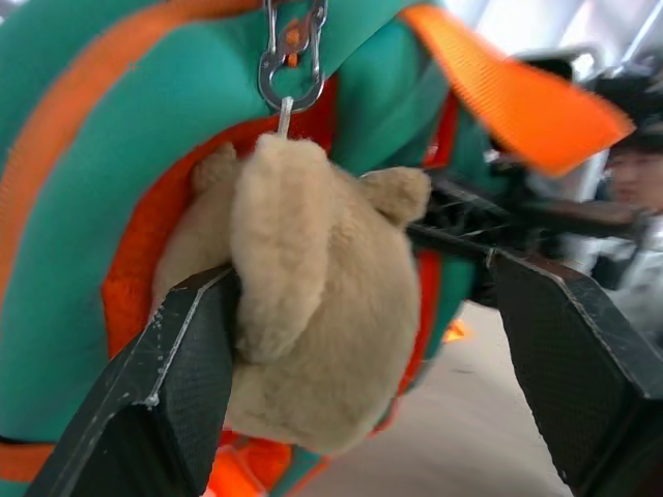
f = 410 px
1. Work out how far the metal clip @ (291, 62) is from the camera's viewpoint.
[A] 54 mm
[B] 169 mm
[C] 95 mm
C
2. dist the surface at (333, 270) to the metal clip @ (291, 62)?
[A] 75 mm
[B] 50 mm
B
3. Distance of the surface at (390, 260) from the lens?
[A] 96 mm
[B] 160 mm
A
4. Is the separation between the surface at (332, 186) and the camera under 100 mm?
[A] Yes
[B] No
A
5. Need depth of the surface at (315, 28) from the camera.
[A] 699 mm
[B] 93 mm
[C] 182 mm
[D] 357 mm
B
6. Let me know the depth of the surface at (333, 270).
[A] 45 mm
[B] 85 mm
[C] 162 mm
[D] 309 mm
B
